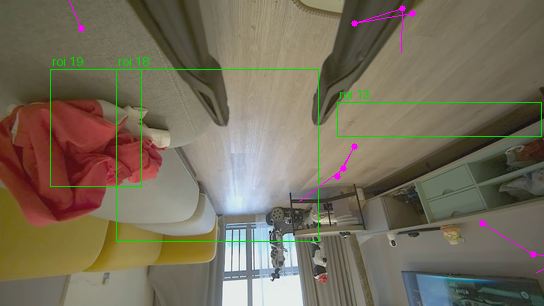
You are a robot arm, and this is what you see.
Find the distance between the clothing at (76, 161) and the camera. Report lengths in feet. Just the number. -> 0.9
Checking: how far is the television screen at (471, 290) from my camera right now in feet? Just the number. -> 5.3
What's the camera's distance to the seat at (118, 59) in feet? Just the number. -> 0.9
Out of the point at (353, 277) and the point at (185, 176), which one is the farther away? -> point at (353, 277)
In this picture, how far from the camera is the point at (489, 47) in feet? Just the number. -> 2.4
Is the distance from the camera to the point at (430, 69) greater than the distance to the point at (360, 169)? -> No
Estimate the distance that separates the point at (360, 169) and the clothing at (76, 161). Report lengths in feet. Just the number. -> 6.3
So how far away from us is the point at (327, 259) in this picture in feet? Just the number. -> 11.1
